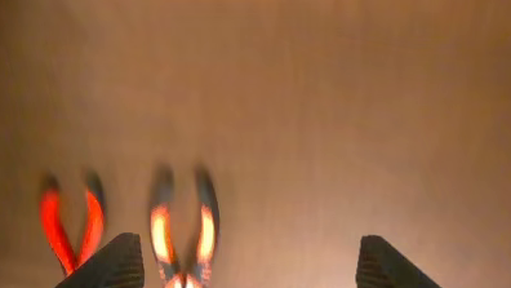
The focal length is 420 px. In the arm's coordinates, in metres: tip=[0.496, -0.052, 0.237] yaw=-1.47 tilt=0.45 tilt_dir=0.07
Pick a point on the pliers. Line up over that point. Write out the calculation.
Pliers: at (185, 279)
Going straight down, the gripper lands at: (246, 152)
Error right in the image ≈ -0.049 m
Error up in the image ≈ -0.105 m
Image right, in the arm's axes = (cos(yaw), sin(yaw)) = (cos(-1.47), sin(-1.47)) = (0.101, -0.995)
Image up, in the arm's axes = (-sin(yaw), cos(yaw)) = (0.995, 0.101)
Move = error right × image right + error up × image up = -0.049 × (0.101, -0.995) + (-0.105) × (0.995, 0.101) = (-0.109, 0.038) m
Target = tip + move = (0.496, -0.052) + (-0.109, 0.038) = (0.387, -0.014) m
Length of the move = √((-0.109)² + 0.038²) = 0.115 m
Lined up before the move (within 0.02 m)? 0.115 ≥ 0.02, so no
